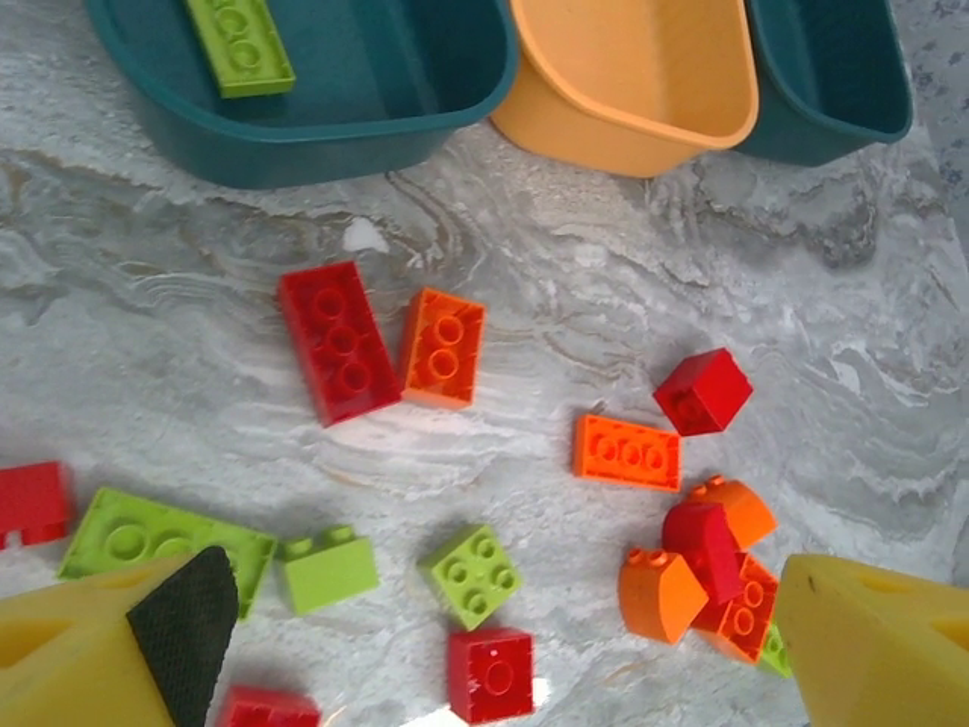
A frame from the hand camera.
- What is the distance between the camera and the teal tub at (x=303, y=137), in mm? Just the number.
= 207
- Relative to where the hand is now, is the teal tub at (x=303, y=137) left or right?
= left
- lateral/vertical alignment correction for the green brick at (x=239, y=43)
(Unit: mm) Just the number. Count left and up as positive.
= [114, 88]
